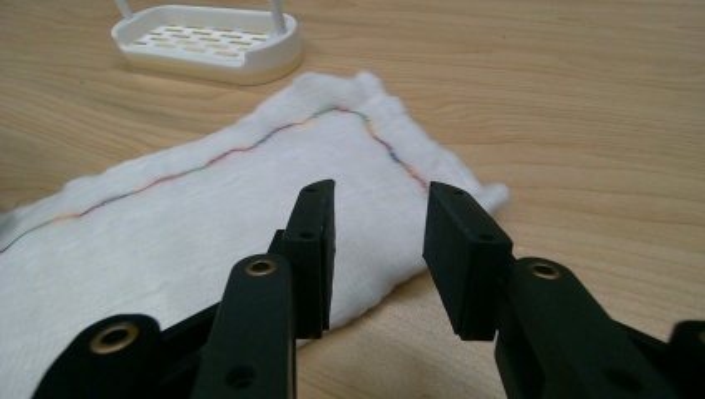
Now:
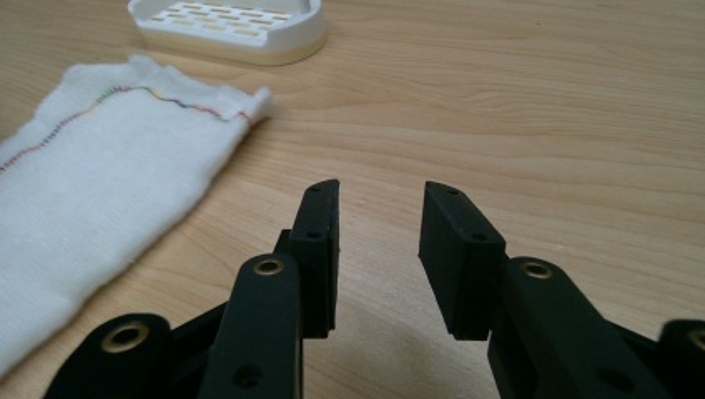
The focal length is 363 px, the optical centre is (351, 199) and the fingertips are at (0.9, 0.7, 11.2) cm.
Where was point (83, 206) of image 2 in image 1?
[74, 228]
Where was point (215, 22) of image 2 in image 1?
[196, 44]
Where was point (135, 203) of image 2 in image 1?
[121, 222]
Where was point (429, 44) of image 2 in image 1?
[402, 59]
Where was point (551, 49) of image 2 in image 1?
[515, 61]
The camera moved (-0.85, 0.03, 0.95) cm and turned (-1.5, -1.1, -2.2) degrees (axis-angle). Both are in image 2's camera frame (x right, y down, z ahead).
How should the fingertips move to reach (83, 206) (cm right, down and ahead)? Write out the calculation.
Match in image 1: (74, 228)
Lens distortion: small
With the camera's turn undone = (74, 228) rotated by (1.5, 1.1, 2.2) degrees = (85, 208)
Parallax in x = 85 - 83 = 2 px, too small to triangulate
Depth: about 16.7 cm
Right of the camera: about -12.5 cm
Down from the camera: about 0.4 cm
Offset = (right, down, depth) - fingertips = (-12.5, 0.4, 16.7) - (0.9, 0.7, 11.2) = (-13.4, -0.3, 5.5) cm
If I closed now, would that point be between the fingertips? no
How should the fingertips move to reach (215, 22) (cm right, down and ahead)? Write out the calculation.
Match in image 1: (196, 44)
Lens distortion: small
With the camera's turn undone = (196, 44) rotated by (1.5, 1.1, 2.2) degrees = (209, 28)
Parallax in x = 209 - 215 = -6 px, too small to triangulate
Depth: about 27.6 cm
Right of the camera: about -10.5 cm
Down from the camera: about -13.6 cm
Offset = (right, down, depth) - fingertips = (-10.5, -13.6, 27.6) - (0.9, 0.7, 11.2) = (-11.4, -14.3, 16.4) cm
If I closed now, would that point be between the fingertips? no
